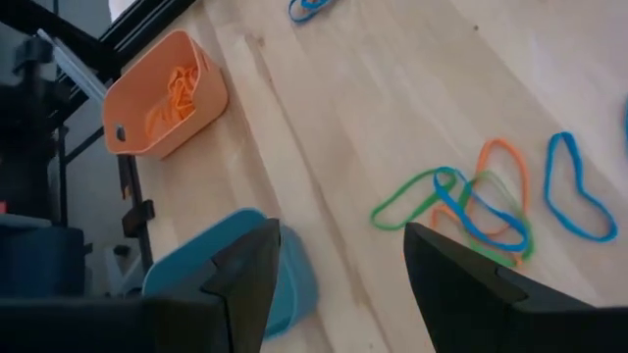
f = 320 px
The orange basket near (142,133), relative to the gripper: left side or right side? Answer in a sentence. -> That's left.
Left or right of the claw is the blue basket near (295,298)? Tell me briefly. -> Left!
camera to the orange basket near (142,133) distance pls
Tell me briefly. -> 42.3 centimetres from the camera.
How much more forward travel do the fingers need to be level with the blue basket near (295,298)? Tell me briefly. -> Roughly 8.7 centimetres ahead of the tips.
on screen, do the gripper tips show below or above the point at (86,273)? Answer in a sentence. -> The gripper tips appear above the point at (86,273) in the picture.
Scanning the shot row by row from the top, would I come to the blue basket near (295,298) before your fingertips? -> No.
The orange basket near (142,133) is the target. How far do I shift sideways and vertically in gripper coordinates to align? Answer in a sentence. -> Go 24.2 centimetres to the left and 3.6 centimetres down.
